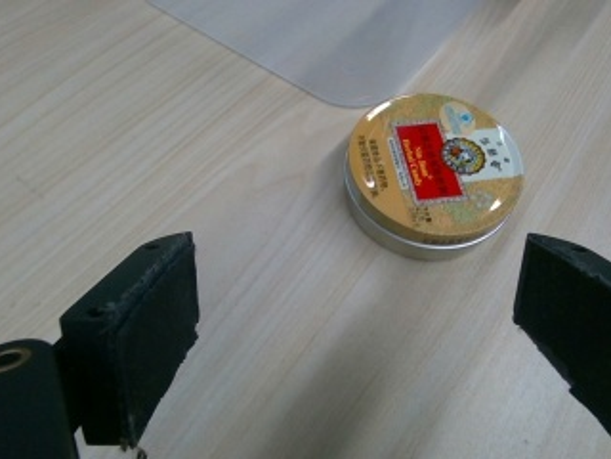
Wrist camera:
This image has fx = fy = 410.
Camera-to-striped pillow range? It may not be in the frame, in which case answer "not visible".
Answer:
not visible
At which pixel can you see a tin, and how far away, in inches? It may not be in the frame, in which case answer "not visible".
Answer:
[434, 173], 6.3 inches
